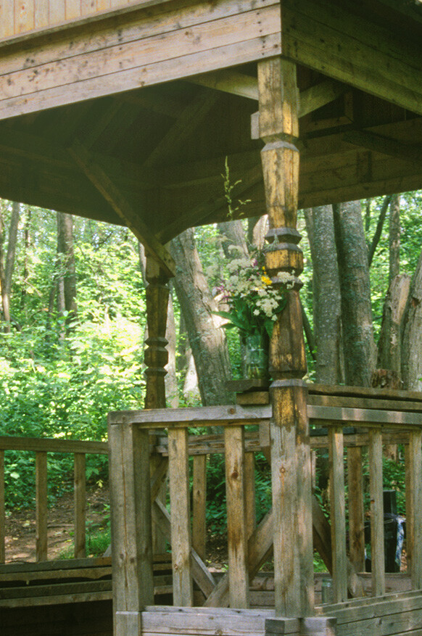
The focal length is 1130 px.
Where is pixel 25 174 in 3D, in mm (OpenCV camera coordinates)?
(-1624, -1250, 9817)

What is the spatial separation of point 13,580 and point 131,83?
3.92m

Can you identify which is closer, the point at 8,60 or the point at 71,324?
the point at 8,60

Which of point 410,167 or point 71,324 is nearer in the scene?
point 410,167

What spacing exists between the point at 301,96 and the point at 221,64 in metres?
0.50

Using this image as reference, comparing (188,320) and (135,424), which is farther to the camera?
(188,320)

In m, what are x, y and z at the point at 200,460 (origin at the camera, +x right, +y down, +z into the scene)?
(-0.08, 1.08, 8.54)

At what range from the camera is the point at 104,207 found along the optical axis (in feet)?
35.2

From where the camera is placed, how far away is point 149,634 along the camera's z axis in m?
5.92

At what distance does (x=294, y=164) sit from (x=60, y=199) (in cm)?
467

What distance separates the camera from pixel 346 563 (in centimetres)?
596

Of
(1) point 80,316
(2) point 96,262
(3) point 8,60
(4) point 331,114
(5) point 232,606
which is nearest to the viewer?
(5) point 232,606

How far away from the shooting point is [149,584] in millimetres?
6010

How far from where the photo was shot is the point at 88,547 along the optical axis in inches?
518

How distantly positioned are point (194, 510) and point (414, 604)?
2217 mm

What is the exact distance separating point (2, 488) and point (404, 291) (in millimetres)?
5254

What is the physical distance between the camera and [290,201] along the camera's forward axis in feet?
19.5

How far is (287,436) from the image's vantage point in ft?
18.7

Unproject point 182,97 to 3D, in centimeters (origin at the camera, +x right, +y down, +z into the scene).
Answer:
(-24, -181, 933)

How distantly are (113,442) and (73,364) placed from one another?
12628mm

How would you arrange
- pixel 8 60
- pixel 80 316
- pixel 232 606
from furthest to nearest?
pixel 80 316 → pixel 8 60 → pixel 232 606

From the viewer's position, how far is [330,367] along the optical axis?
13.1 m

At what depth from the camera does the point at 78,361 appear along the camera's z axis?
18.7 meters
